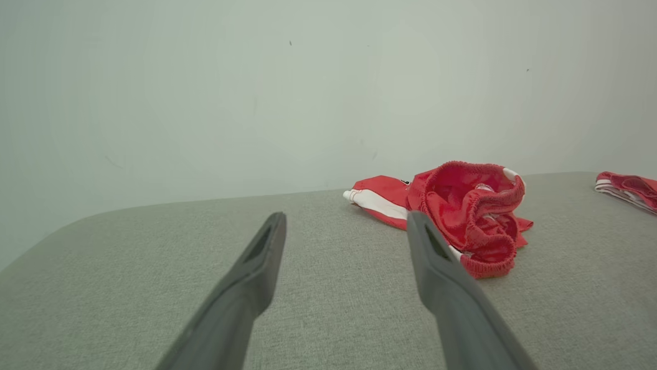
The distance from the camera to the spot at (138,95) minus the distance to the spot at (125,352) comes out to 387 millimeters.
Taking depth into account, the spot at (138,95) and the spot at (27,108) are 206 millimeters apart.
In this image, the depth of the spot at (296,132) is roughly 678 millimeters.
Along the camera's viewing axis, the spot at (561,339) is 220 millimeters out.
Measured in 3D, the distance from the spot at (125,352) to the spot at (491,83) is 785 millimeters.
